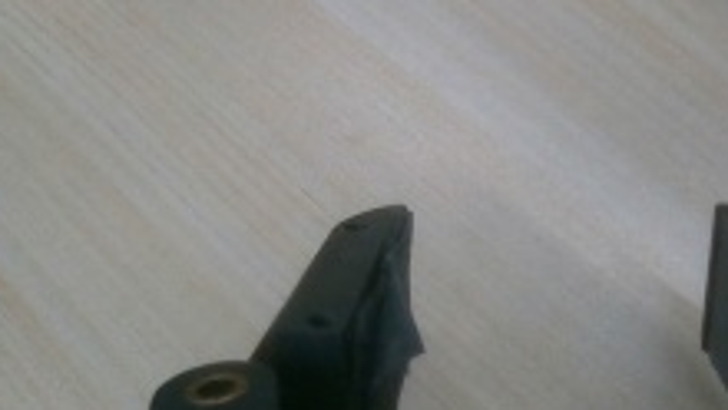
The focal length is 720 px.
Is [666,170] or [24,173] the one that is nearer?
[666,170]

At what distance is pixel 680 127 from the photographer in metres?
0.13

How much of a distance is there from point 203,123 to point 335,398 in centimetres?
9.4

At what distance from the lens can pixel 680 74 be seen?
0.431 ft

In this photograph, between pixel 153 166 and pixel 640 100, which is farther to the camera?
pixel 153 166

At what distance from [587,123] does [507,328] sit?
42mm

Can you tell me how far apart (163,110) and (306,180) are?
0.04 meters

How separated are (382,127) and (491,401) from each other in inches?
2.23

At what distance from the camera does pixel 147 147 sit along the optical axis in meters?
0.15

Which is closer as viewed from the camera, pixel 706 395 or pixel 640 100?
pixel 706 395

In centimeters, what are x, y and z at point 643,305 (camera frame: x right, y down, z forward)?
(4.8, 1.8, 11.8)

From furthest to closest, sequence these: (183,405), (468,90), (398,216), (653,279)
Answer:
1. (468,90)
2. (653,279)
3. (398,216)
4. (183,405)

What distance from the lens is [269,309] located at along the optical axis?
13.5cm

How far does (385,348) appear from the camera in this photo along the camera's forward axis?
85 mm

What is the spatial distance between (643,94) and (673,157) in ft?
0.05

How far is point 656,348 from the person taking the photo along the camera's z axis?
115 millimetres

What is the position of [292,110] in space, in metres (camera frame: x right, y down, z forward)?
(-0.013, -0.019, 0.149)

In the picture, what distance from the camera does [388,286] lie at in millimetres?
86

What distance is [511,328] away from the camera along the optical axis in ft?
0.40

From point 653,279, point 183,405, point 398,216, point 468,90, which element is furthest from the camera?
point 468,90

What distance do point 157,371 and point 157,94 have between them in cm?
5.7

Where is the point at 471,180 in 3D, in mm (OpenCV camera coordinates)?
(21, -5, 134)

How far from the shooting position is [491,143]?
136mm
